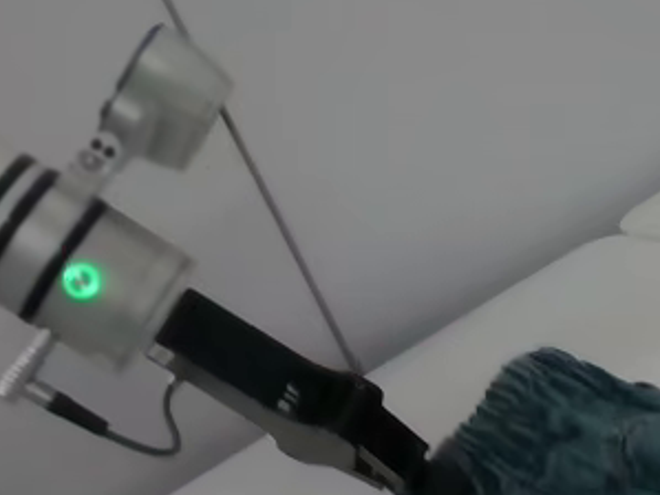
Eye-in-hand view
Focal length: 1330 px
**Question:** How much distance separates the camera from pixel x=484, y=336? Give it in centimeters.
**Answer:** Pixel x=484, y=336 sits about 84 centimeters away.

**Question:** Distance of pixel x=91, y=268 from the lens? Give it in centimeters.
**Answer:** About 52 centimeters.

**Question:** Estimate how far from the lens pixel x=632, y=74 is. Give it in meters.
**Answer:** Its depth is about 0.91 meters.

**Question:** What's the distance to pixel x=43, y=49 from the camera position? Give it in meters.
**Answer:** Estimated at 0.81 meters.

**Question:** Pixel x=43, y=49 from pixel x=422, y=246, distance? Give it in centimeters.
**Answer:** Roughly 28 centimeters in a straight line.

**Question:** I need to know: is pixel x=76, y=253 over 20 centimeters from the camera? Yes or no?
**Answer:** yes

